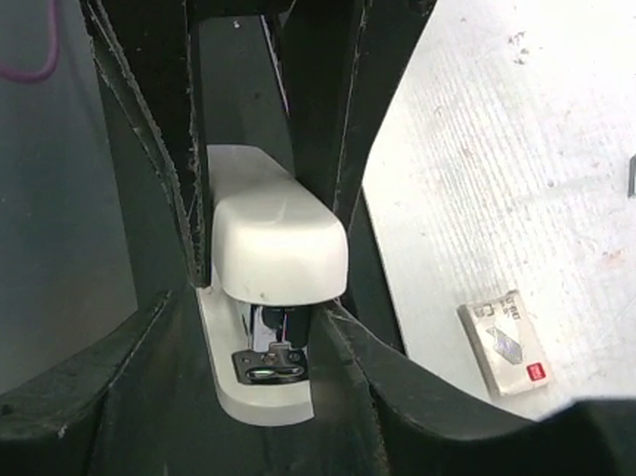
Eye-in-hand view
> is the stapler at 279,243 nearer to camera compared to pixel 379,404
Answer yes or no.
No.
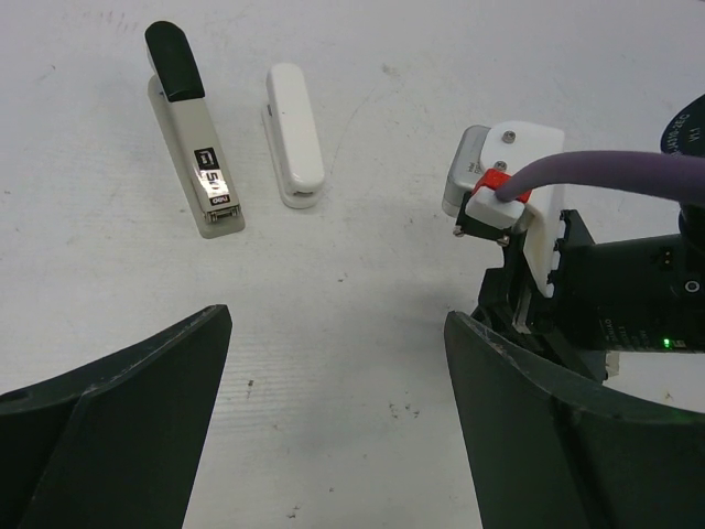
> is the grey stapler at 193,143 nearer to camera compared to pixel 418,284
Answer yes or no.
Yes.
